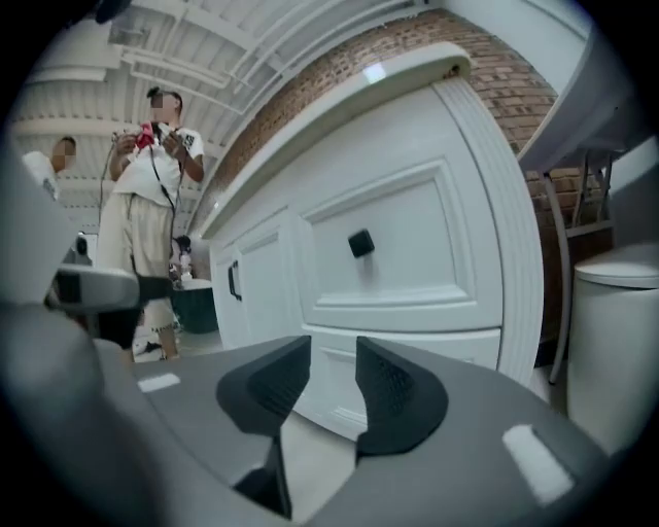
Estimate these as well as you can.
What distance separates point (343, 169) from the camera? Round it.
About 0.20 meters from the camera.

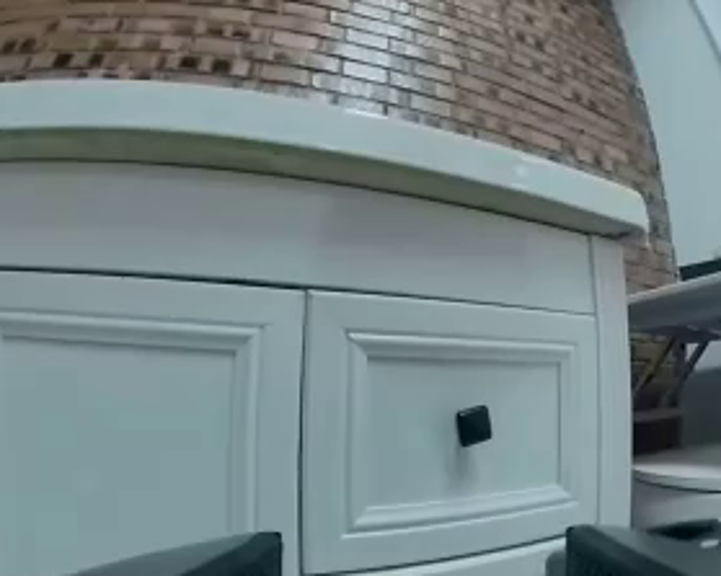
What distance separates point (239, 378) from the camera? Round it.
About 0.28 meters from the camera.

